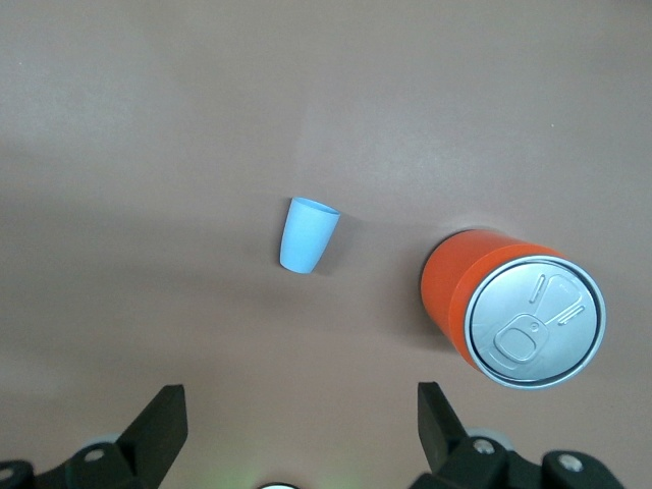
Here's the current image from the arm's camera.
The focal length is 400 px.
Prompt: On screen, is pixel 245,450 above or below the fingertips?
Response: Below

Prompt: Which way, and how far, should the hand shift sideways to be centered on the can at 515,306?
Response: Right by 0.232 m

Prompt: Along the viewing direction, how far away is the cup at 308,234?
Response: 0.585 m

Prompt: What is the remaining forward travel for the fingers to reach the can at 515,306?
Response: 0.289 m

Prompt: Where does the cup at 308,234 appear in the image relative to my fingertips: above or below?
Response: Above

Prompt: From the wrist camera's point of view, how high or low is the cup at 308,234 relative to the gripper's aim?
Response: Up by 0.027 m

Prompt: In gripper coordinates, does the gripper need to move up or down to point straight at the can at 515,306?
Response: Down

